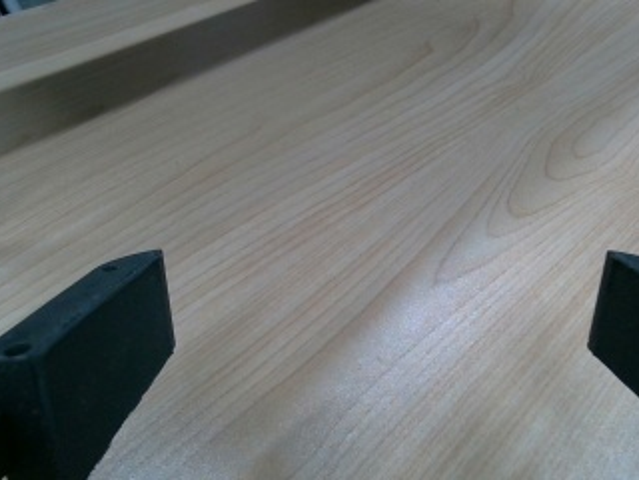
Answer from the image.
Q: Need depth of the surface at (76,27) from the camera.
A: 32.5 centimetres
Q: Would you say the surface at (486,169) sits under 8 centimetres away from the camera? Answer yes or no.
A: no
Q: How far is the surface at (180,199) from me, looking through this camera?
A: 17.1 centimetres
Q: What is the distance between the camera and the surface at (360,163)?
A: 17.7 centimetres
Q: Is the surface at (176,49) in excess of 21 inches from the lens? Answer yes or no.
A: no
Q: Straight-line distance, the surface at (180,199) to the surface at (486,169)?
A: 12.0 centimetres
